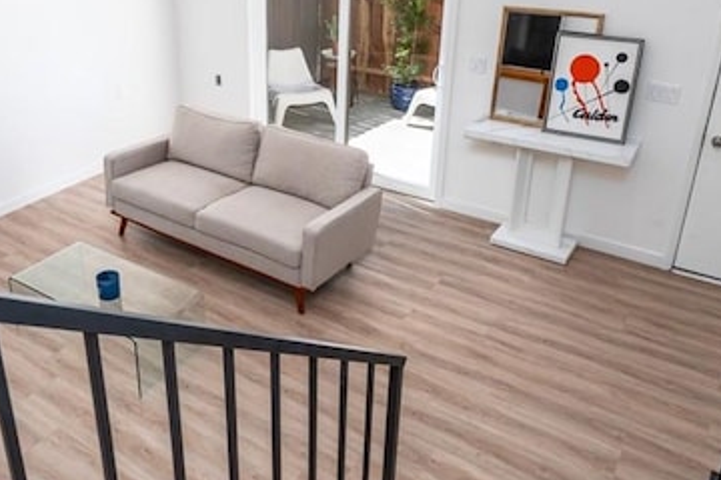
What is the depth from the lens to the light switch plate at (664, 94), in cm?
396.1
